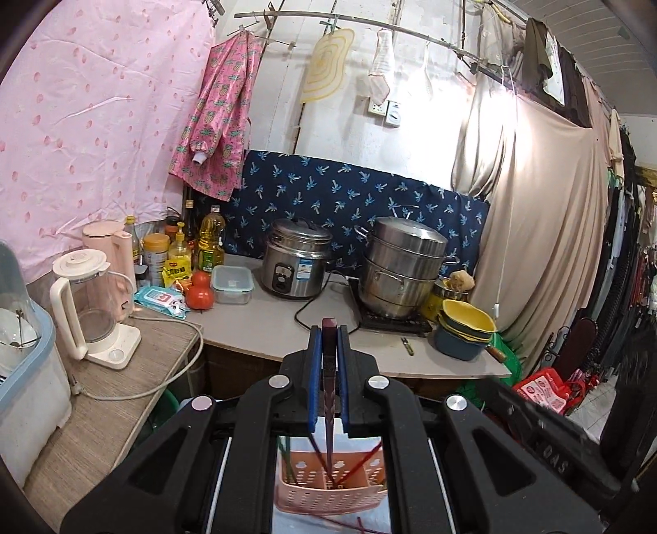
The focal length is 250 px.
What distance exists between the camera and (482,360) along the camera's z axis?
0.78 metres

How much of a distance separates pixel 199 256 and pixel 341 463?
84.0cm

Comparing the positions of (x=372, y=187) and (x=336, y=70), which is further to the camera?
(x=372, y=187)

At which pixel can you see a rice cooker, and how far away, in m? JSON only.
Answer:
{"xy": [297, 263], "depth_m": 0.857}

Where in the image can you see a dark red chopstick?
[330, 394]

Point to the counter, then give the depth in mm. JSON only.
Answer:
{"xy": [272, 325], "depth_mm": 746}

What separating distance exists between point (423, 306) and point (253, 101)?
1.24 m

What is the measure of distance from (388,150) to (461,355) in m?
0.95

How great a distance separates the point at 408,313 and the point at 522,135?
0.98 metres

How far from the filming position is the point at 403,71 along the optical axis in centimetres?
95.1

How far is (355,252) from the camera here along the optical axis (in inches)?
46.91

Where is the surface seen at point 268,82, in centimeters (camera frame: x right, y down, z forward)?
(-29.2, -89.3, 96.5)

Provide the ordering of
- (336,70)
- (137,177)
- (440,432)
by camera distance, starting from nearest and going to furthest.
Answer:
(440,432) < (137,177) < (336,70)

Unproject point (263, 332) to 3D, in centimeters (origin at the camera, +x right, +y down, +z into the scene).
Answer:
(-19.1, 19.0, 70.5)

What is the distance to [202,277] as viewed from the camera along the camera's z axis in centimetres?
76.1

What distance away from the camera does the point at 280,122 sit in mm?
1043

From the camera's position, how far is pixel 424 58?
850 millimetres

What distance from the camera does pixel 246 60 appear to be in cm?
75.0

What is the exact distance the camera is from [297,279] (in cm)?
87.6

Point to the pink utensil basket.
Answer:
(328,491)

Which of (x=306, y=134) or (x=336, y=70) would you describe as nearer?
(x=336, y=70)
